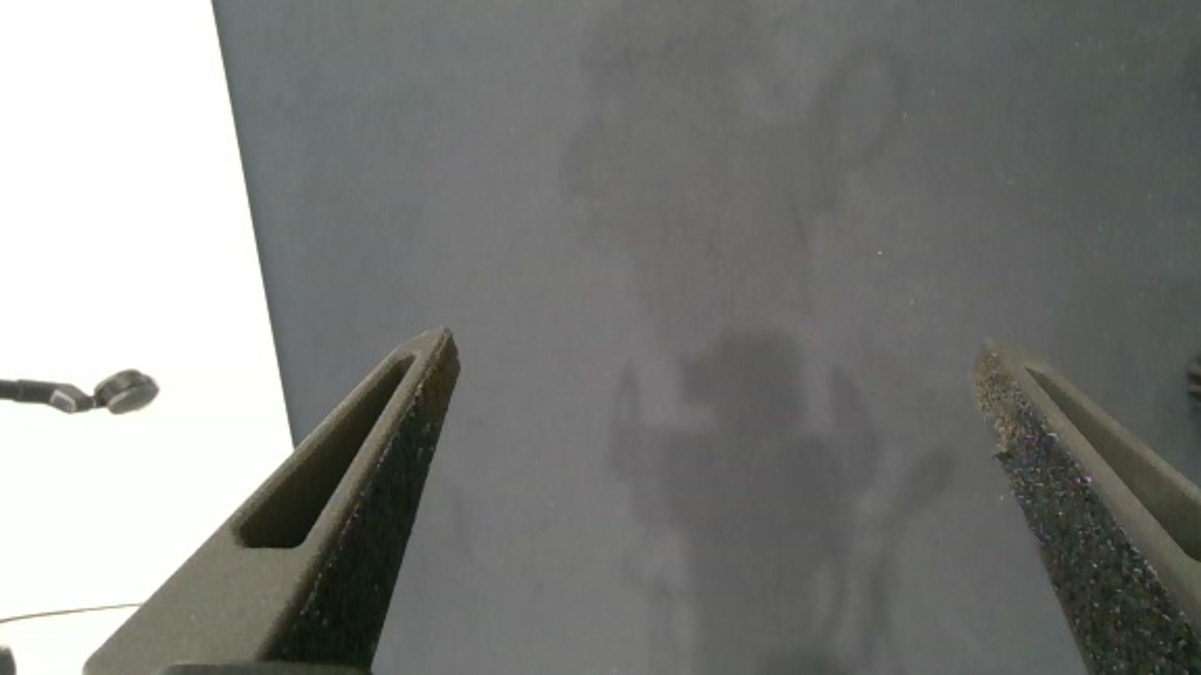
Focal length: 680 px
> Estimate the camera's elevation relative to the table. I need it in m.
0.341
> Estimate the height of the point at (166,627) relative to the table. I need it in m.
0.283
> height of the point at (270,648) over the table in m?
0.283
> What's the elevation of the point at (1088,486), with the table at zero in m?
0.247
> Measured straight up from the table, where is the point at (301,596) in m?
0.277
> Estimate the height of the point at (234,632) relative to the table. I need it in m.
0.283
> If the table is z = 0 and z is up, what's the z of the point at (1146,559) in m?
0.258
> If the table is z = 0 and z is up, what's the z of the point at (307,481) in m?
0.262
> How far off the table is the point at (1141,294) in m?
0.000
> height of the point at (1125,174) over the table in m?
0.000
